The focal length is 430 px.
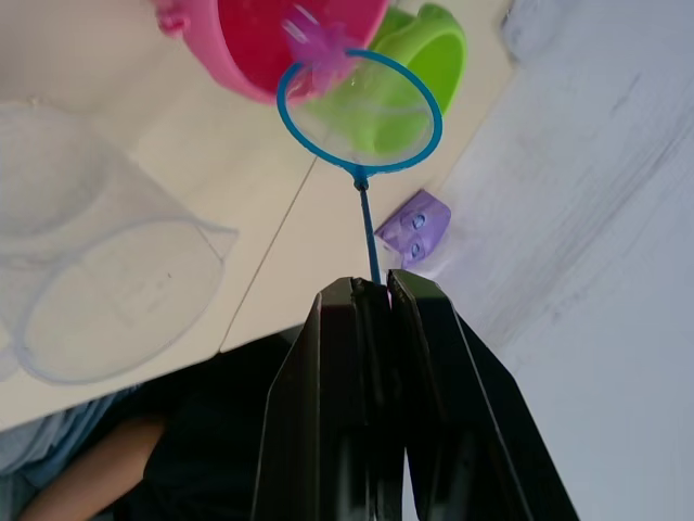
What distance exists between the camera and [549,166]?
0.704m

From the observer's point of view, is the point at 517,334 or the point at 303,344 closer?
the point at 303,344

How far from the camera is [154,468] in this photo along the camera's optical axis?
74.9cm

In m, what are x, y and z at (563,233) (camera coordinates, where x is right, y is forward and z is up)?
(0.361, 0.705, 0.039)

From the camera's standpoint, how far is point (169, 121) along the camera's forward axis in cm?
27.8

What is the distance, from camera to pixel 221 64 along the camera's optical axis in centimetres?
17.9

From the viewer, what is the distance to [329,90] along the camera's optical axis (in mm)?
205

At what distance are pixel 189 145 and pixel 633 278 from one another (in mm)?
677

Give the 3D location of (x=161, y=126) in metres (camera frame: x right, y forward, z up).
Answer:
(-0.122, 0.276, 0.086)

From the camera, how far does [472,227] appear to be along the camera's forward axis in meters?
0.779

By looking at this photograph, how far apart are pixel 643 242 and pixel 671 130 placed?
0.168 meters

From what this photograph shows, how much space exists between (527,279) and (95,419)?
2.680ft

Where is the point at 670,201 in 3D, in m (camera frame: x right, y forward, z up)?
(0.487, 0.630, 0.084)

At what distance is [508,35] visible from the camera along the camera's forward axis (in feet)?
1.959

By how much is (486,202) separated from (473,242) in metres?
0.076

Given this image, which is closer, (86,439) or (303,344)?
(303,344)

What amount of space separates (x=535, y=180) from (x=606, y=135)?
0.123 metres

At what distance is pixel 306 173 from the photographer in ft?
1.433

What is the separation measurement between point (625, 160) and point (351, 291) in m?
0.733

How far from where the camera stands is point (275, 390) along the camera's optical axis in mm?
67

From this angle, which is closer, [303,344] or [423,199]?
[303,344]
